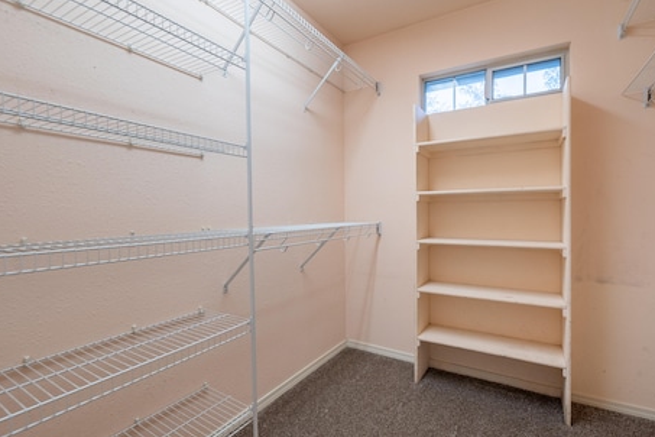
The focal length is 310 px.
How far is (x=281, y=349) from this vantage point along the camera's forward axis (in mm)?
2000

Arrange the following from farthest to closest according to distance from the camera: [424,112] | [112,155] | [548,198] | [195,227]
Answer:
[424,112], [548,198], [195,227], [112,155]

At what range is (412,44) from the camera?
228 centimetres

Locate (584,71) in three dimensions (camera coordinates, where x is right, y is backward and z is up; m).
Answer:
(1.52, -1.75, 0.86)

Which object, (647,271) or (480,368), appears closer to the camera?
(647,271)

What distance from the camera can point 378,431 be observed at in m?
1.62

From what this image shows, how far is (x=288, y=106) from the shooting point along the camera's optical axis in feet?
6.81

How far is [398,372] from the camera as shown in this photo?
220cm

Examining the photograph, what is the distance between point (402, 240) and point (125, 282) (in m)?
1.78

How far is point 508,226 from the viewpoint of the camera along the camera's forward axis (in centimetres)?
201

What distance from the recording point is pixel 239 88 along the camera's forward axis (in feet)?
5.59

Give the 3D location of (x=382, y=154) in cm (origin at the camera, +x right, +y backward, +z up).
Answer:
(45, -244, 51)

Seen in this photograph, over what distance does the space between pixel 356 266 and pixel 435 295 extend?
662mm

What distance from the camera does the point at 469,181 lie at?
212cm

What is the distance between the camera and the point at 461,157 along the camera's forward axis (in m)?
2.14

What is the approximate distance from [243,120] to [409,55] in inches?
55.2

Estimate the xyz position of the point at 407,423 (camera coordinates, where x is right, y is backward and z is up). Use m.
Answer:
(0.44, -1.68, -1.10)

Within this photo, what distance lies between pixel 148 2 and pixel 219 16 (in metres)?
0.36

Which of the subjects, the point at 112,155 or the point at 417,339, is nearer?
the point at 112,155

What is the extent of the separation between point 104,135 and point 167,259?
0.55 m

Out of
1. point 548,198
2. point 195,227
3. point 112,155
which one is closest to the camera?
point 112,155

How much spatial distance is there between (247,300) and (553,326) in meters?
1.87

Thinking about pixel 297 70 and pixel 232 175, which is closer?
pixel 232 175
